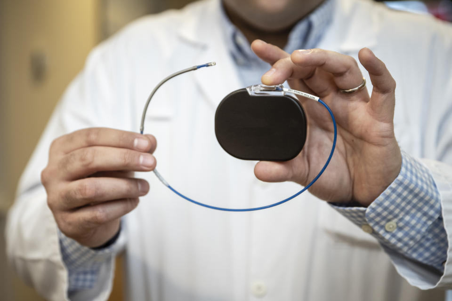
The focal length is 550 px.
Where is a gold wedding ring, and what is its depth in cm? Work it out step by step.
Position in the image: (354, 89)
Edge pixels: (342, 92), (365, 83)
Size in the image = √((365 − 342)² + (92 − 83)²) = 25 px
Actual size ≈ 2.0 cm
Distance = focal length × actual size ÷ size in the image = 550 × 2.0 ÷ 25 = 44.0 cm
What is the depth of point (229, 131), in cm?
44.8
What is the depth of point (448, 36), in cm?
61.2
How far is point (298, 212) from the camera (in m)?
0.623
